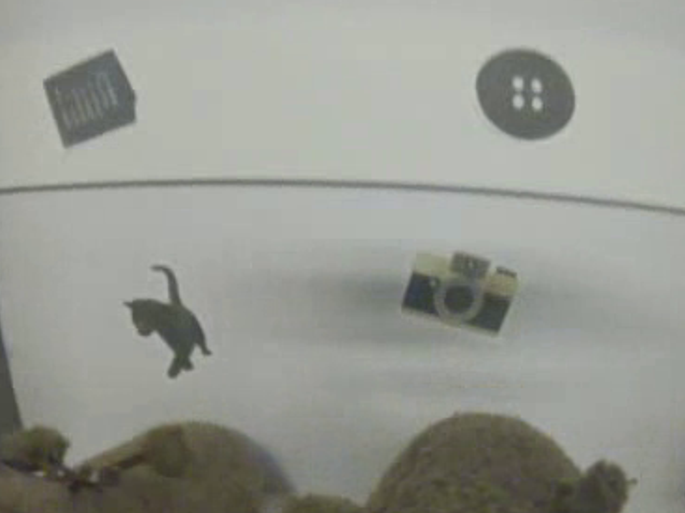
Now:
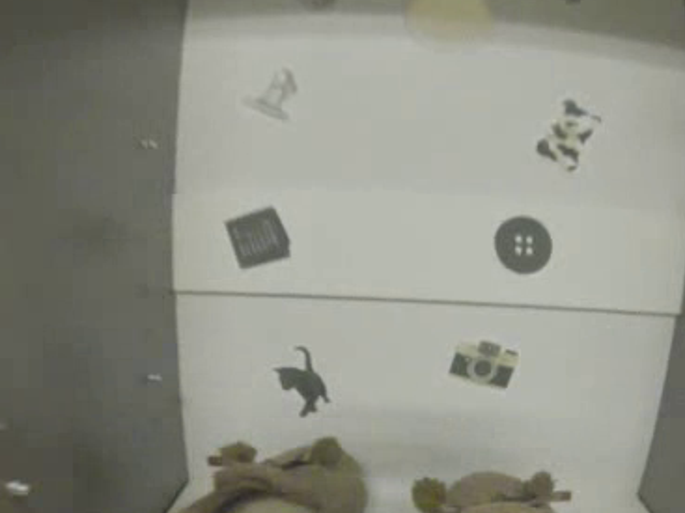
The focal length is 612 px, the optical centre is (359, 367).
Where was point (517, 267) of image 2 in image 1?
[517, 129]
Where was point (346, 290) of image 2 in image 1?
[230, 170]
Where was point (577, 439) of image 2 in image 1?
[611, 409]
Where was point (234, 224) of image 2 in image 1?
[55, 82]
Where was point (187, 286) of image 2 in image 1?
out of view
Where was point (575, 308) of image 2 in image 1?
[611, 202]
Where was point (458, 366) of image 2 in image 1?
[418, 295]
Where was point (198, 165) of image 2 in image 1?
[17, 9]
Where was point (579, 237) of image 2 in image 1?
[615, 90]
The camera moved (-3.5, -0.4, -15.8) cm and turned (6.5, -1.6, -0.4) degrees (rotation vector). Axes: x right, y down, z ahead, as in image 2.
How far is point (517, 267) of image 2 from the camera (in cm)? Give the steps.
Same point in image 1: (517, 129)
Lens distortion: too large to triangulate
Estimated depth ≈ 37.7 cm
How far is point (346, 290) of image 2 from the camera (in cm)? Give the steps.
Same point in image 1: (230, 170)
Lens distortion: too large to triangulate
Estimated depth ≈ 39.0 cm
